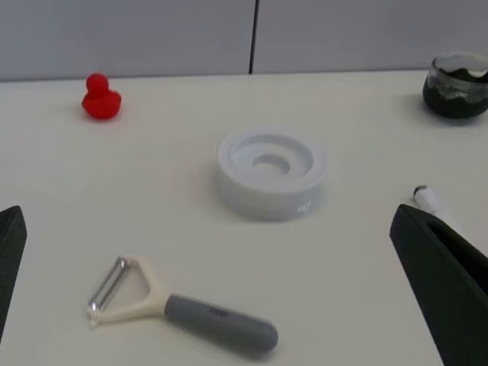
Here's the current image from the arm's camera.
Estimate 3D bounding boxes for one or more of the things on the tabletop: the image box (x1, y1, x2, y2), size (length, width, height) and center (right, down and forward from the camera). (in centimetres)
gray handled peeler: [88, 257, 278, 352]; [14.1, 4.3, 2.0]; [-4.5, 9.6, 35.8] cm

